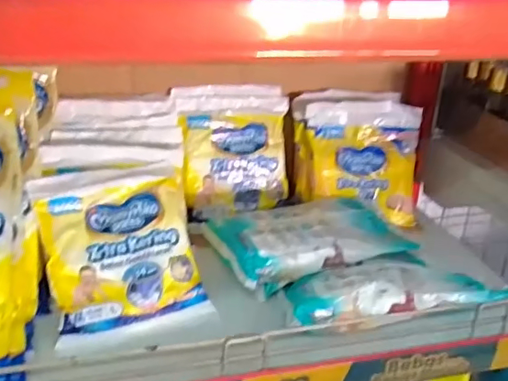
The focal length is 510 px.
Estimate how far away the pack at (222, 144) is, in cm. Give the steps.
Opposite edges: (229, 84), (229, 211)
Actual span ≈ 16.6 cm
Apparent span = 211 - 84 = 127 px
Depth = focal length × actual span / apparent span = 510 × 16.6 / 127 = 66.7 cm
